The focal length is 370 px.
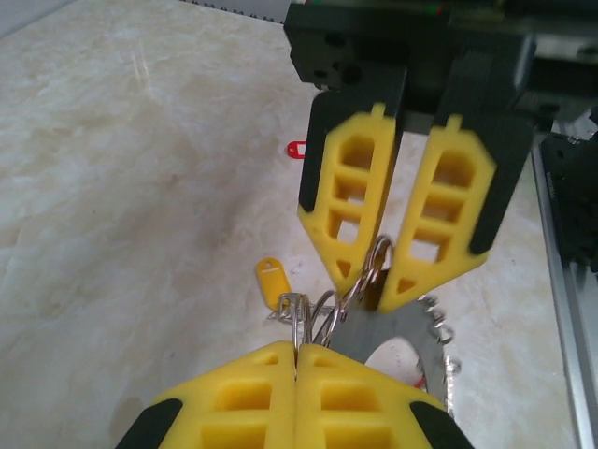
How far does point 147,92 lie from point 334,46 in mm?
398

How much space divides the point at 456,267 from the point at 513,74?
5.6 cm

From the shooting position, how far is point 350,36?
0.109 m

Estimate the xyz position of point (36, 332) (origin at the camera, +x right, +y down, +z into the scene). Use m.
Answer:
(-0.180, 0.074, 0.256)

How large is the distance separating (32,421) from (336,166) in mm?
246

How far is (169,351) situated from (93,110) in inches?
12.00

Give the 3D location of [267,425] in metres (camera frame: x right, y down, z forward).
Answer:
(-0.004, 0.031, 0.058)

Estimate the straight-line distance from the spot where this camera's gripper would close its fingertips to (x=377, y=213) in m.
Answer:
0.051

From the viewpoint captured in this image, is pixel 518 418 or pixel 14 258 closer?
pixel 518 418

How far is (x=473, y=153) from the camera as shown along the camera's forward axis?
0.336 feet

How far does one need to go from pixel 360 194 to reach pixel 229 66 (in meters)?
0.444

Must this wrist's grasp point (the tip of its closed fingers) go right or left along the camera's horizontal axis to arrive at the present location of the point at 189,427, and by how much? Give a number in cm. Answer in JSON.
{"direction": "left", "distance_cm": 1.7}

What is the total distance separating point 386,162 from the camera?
11.1 cm

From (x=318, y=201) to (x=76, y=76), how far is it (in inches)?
18.59

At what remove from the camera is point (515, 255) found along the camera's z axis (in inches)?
13.23

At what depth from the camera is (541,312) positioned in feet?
0.986

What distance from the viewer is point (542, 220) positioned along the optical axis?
368mm

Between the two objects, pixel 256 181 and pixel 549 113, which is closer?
pixel 549 113

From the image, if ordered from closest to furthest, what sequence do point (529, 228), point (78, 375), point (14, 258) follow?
point (78, 375) < point (14, 258) < point (529, 228)

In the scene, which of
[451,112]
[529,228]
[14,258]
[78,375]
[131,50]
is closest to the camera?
[451,112]

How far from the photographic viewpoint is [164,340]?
0.857ft

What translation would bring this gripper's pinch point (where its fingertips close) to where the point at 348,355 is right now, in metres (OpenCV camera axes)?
(0.017, 0.008, 0.026)

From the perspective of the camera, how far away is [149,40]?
52.8 cm

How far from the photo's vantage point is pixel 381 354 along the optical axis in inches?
10.55

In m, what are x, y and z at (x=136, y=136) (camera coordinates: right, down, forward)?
(-0.168, -0.099, 0.395)

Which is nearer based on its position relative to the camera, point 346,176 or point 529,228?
point 346,176

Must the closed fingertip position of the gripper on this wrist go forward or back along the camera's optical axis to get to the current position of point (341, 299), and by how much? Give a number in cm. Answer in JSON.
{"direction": "forward", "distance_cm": 2.3}
